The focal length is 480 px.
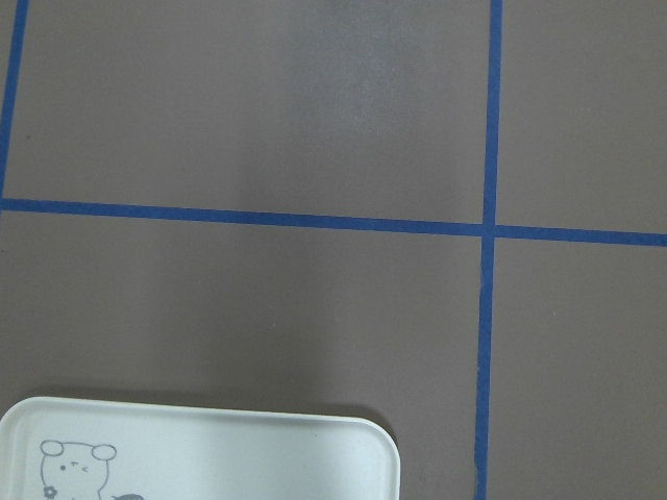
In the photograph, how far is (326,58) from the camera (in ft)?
1.320

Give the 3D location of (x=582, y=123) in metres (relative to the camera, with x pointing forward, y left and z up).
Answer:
(0.394, -0.204, 0.103)

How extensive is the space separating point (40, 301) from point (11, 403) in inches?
3.31

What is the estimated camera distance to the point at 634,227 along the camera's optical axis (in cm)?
38.7

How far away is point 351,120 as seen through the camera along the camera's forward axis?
1.305ft

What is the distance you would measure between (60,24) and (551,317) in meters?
0.476

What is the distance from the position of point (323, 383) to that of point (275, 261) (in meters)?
0.105

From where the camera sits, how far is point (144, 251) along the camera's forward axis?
1.286 ft

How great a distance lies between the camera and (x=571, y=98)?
396 mm

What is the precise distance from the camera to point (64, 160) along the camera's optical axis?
399 millimetres

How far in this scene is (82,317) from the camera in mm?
388

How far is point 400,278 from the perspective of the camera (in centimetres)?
38.7

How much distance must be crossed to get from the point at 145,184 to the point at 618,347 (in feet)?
1.322

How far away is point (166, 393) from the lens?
1.255 ft

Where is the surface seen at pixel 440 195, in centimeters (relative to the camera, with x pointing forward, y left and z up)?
(39.2, -8.7, 4.3)

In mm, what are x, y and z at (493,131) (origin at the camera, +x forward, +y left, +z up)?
(395, -131, 96)

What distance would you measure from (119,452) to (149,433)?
0.028 metres

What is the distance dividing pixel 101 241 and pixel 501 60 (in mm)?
363
